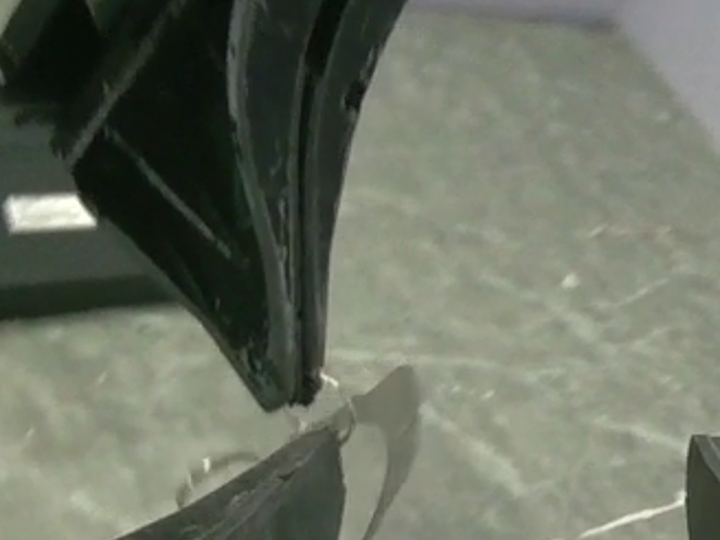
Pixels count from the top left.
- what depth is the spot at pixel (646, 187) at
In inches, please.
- About 30.3 in.
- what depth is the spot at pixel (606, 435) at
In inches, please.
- About 22.0 in.
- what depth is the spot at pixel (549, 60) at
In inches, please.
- About 34.4 in.
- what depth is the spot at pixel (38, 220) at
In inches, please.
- About 20.7 in.
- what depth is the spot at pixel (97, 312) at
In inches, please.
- About 20.7 in.
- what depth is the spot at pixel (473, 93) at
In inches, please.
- About 31.1 in.
